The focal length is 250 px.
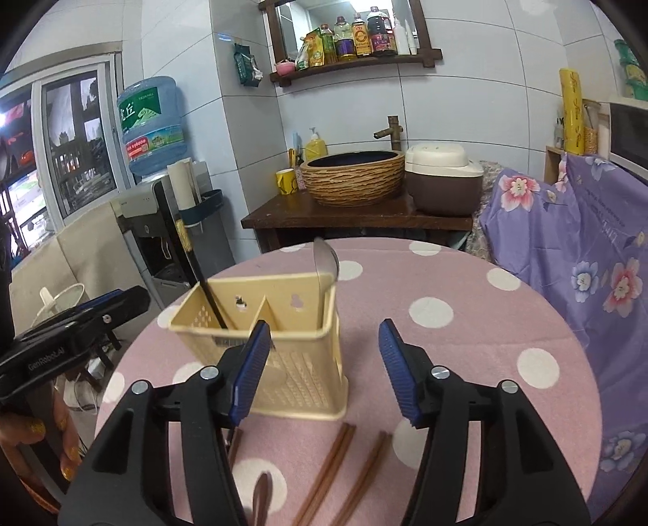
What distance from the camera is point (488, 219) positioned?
1.893 ft

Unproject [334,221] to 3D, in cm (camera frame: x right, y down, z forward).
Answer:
(2.9, -12.3, 76.0)

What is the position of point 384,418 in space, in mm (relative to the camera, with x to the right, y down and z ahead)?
(65, 171, 226)

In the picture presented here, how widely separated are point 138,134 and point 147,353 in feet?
2.514

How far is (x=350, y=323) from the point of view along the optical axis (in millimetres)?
364

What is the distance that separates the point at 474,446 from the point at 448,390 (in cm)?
21.0

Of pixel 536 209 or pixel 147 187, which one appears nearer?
pixel 536 209

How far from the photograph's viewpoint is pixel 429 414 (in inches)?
2.50

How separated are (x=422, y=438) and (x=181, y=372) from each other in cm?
34.5

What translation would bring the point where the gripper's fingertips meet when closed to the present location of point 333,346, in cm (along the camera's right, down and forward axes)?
(0.6, 2.9, 5.5)

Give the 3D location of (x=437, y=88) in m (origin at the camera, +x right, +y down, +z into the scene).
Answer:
(0.474, -0.724, 0.780)

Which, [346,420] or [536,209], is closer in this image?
[346,420]

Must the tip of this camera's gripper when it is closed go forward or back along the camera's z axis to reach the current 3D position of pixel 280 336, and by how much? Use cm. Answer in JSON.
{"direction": "forward", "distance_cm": 2.9}

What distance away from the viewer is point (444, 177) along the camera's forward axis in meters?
0.554

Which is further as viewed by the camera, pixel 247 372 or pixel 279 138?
pixel 279 138

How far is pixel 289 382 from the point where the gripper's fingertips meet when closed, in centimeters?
9.9

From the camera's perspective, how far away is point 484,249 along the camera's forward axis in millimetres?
608

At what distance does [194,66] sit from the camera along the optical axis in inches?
25.47

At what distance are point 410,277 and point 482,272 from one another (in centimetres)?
14.4

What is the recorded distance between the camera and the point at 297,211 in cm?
85.3

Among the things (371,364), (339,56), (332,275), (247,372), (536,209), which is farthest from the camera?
(339,56)

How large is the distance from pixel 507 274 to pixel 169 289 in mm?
1169

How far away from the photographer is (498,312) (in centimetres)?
31.4

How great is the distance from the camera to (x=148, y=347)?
36.2 cm

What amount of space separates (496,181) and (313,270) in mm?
612

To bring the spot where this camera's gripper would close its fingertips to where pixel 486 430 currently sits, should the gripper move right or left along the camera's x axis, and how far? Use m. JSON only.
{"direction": "right", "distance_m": 0.056}

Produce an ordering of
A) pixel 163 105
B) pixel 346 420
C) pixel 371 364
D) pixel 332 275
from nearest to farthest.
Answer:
pixel 332 275 < pixel 346 420 < pixel 371 364 < pixel 163 105
